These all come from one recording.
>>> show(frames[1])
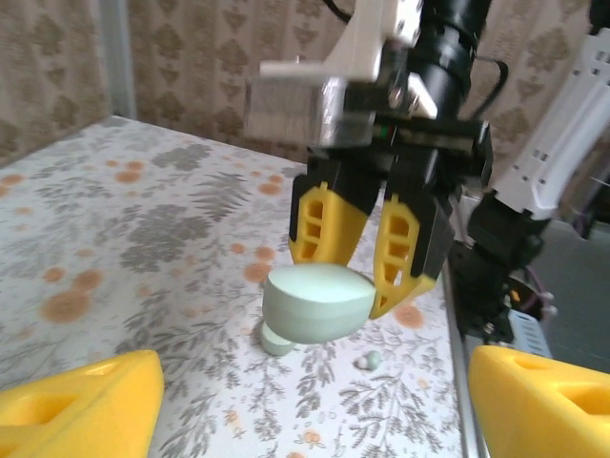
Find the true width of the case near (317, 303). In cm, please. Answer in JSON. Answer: {"value_cm": 5.2}
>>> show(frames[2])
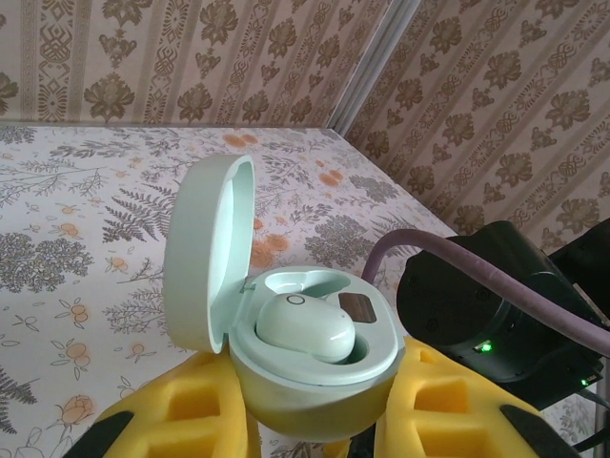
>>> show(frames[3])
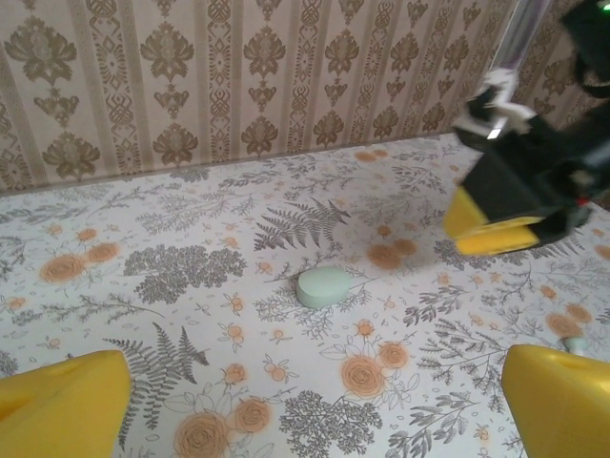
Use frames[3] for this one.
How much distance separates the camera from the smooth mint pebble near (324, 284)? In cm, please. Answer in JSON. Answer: {"value_cm": 39.2}
